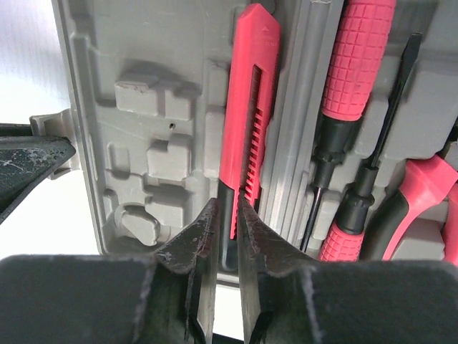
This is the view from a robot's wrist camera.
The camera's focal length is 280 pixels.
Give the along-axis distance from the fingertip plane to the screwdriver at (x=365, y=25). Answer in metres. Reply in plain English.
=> 0.040 m along the approach axis.
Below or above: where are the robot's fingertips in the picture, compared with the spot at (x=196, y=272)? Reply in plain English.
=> In the picture, the robot's fingertips are above the spot at (x=196, y=272).
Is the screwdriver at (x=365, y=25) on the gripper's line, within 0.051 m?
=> No.
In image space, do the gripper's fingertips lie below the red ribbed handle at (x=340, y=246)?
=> No.
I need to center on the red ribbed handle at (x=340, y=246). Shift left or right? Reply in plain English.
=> The answer is right.
